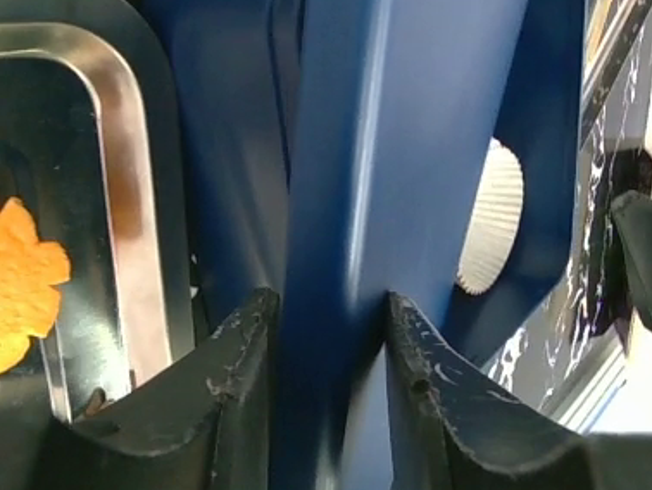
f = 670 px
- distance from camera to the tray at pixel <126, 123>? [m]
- About 0.190 m from the camera.
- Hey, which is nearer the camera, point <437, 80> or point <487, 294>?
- Point <437, 80> is closest.
